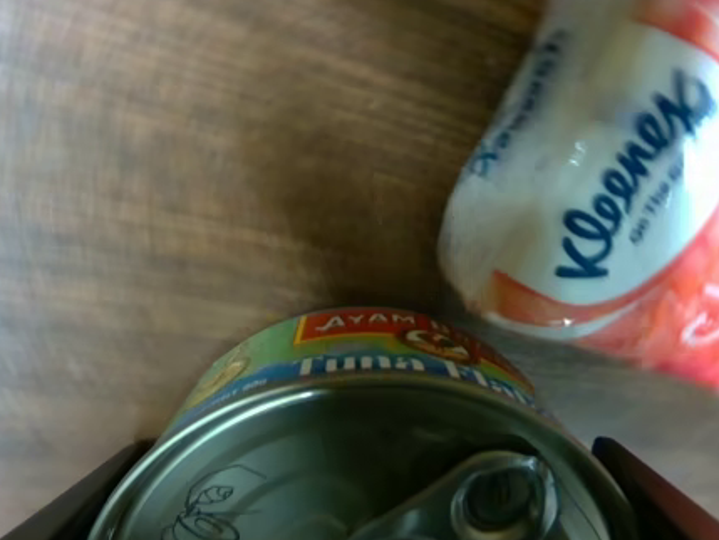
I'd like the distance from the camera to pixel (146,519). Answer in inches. 2.7 inches
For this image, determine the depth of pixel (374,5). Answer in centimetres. 8.7 centimetres
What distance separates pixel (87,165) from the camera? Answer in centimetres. 8.2 centimetres
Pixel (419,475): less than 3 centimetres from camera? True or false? false
